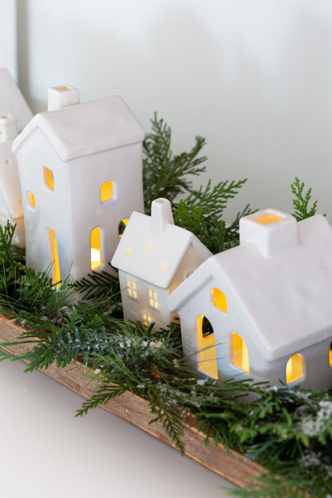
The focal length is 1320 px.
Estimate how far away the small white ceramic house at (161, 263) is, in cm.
133.3
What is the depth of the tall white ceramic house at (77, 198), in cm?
141.0
